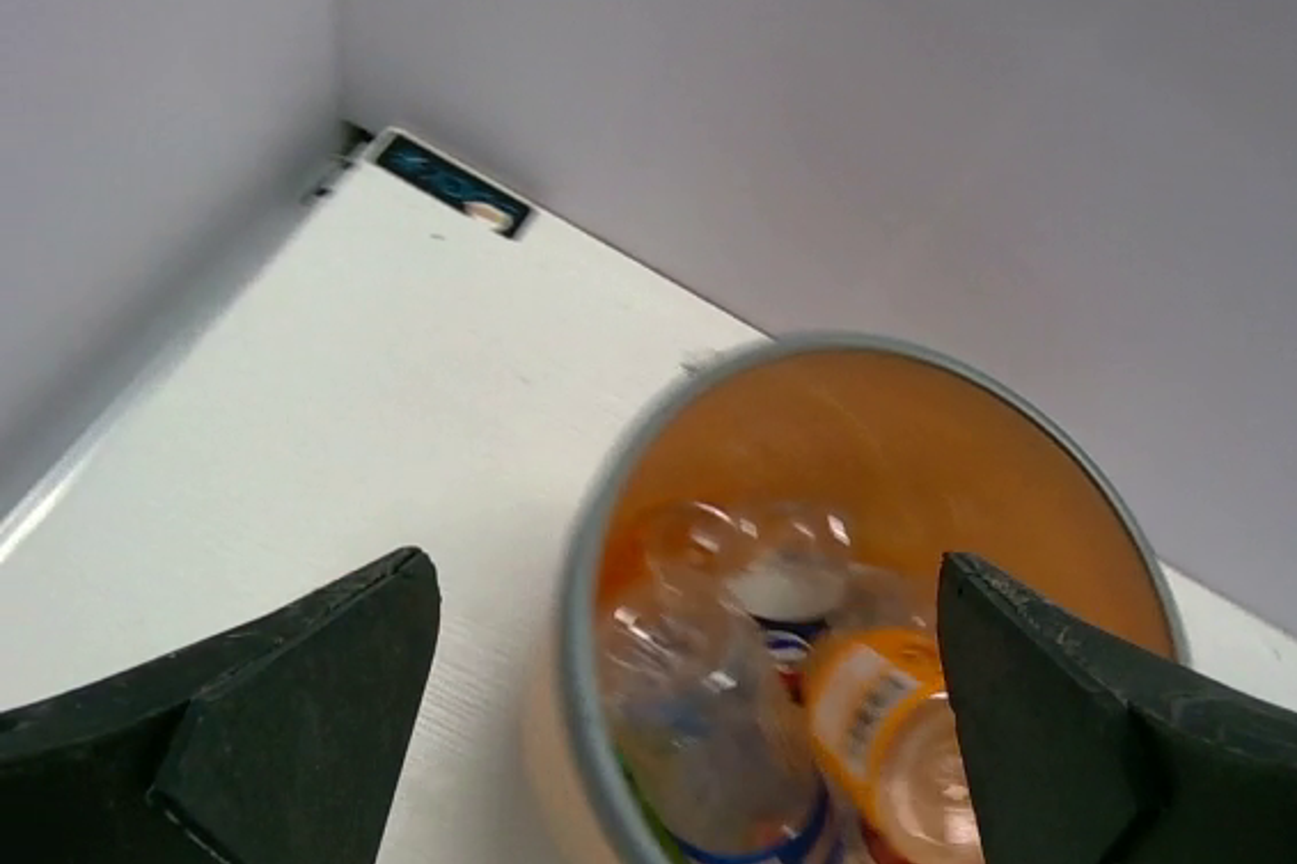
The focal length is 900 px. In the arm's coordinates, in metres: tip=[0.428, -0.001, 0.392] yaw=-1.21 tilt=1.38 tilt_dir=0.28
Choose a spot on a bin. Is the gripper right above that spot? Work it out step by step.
Bin: pixel (587, 601)
Going straight down, the gripper lands at: (445, 816)
Gap right in the picture ≈ 0.013 m
Gap up in the picture ≈ 0.038 m
Picture right, in the arm's axes = (cos(yaw), sin(yaw)) = (cos(-1.21), sin(-1.21)) = (0.353, -0.936)
Picture up, in the arm's axes = (-sin(yaw), cos(yaw)) = (0.936, 0.353)
Move = gap right · picture right + gap up · picture up = 0.013 · (0.353, -0.936) + 0.038 · (0.936, 0.353) = (0.040, 0.001) m
Target = tip + move = (0.428, -0.001) + (0.040, 0.001) = (0.468, 0.000) m
Length of the move = √(0.040² + 0.001²) = 0.040 m
Lined up (within 0.02 m)? 0.040 ≥ 0.02, so no
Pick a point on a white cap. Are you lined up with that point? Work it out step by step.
White cap: pixel (791, 587)
Going straight down, the gripper lands at: (445, 816)
Gap right in the picture ≈ 0.117 m
Gap up in the picture ≈ 0.080 m
Picture right, in the arm's axes = (cos(yaw), sin(yaw)) = (cos(-1.21), sin(-1.21)) = (0.353, -0.936)
Picture up, in the arm's axes = (-sin(yaw), cos(yaw)) = (0.936, 0.353)
Move = gap right · picture right + gap up · picture up = 0.117 · (0.353, -0.936) + 0.080 · (0.936, 0.353) = (0.116, -0.081) m
Target = tip + move = (0.428, -0.001) + (0.116, -0.081) = (0.544, -0.082) m
Length of the move = √(0.116² + (-0.081)²) = 0.141 m
Lined up (within 0.02 m)? 0.141 ≥ 0.02, so no
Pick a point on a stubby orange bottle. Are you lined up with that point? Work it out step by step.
Stubby orange bottle: pixel (887, 741)
Going straight down, the gripper lands at: (445, 816)
Gap right in the picture ≈ 0.132 m
Gap up in the picture ≈ 0.008 m
Picture right, in the arm's axes = (cos(yaw), sin(yaw)) = (cos(-1.21), sin(-1.21)) = (0.353, -0.936)
Picture up, in the arm's axes = (-sin(yaw), cos(yaw)) = (0.936, 0.353)
Move = gap right · picture right + gap up · picture up = 0.132 · (0.353, -0.936) + 0.008 · (0.936, 0.353) = (0.054, -0.121) m
Target = tip + move = (0.428, -0.001) + (0.054, -0.121) = (0.482, -0.122) m
Length of the move = √(0.054² + (-0.121)²) = 0.133 m
Lined up (within 0.02 m)? 0.133 ≥ 0.02, so no
